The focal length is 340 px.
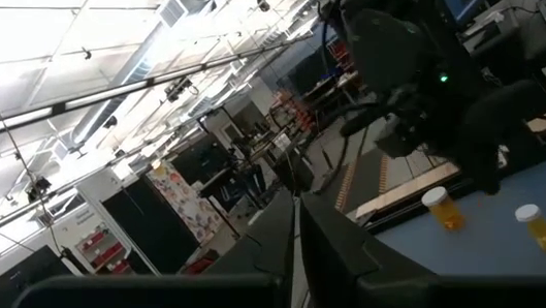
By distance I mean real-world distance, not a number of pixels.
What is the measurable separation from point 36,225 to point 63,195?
0.479 m

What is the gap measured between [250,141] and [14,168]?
3.168 meters

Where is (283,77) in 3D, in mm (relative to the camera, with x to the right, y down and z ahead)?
(152, -1128, 4886)

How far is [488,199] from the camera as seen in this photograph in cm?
59.9

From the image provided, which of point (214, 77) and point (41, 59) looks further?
point (214, 77)

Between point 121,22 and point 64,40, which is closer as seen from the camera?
point 64,40

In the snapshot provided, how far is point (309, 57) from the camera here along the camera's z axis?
488.8cm

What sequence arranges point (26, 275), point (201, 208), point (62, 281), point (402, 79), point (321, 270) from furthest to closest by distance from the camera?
point (201, 208), point (26, 275), point (402, 79), point (321, 270), point (62, 281)

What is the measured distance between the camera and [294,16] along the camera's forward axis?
4.812 metres

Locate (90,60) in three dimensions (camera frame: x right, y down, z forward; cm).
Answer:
(-219.4, -112.3, 392.4)

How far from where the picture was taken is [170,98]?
189.30 inches

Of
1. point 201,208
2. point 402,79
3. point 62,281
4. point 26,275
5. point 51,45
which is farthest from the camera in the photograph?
point 201,208

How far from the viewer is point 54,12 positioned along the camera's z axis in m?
3.032

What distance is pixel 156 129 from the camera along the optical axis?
15.786 feet

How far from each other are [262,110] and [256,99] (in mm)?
176

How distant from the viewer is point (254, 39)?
4.852 metres

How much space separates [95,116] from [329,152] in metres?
3.264

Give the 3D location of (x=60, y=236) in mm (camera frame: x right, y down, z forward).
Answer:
(-2581, 996, 3989)

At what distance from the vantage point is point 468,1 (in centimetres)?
94.8

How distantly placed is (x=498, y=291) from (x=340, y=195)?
11.257 ft

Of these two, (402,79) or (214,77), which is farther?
(214,77)

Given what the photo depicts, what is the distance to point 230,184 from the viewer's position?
4.238 meters

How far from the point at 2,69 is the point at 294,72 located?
3438mm
